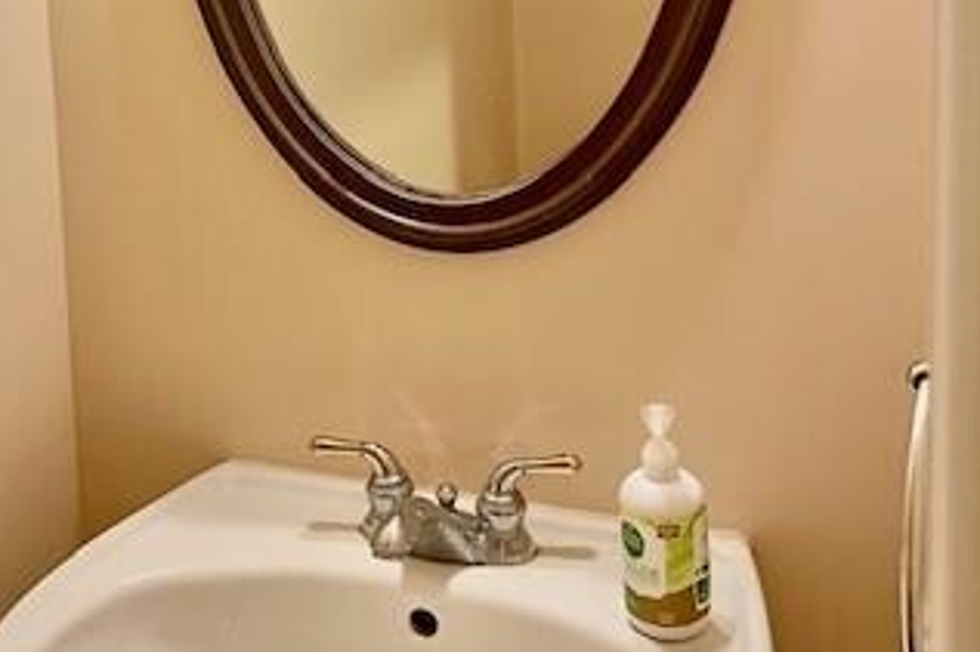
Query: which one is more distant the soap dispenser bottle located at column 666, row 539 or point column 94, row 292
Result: point column 94, row 292
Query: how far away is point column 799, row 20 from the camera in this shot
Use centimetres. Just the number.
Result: 153.4
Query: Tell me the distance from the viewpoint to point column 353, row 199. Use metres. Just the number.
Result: 1.688
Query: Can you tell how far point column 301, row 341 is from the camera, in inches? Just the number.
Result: 68.8
